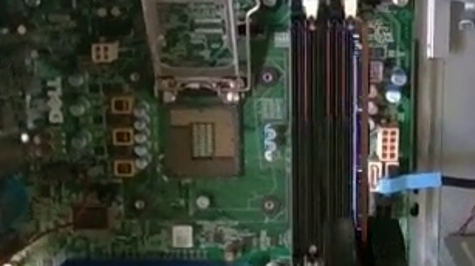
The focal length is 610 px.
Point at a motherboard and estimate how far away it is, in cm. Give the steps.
Pixel: (177, 170)
Endpoints: (16, 171), (411, 162)
Span in the image = √((411 - 16)² + (171 - 162)²) = 395 px
Physical span ≈ 22.8 cm
Depth = focal length × physical span / span in the image = 610 × 22.8 / 395 = 35.2 cm
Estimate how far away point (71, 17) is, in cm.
34.0
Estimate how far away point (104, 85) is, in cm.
34.5
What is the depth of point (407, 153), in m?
0.35
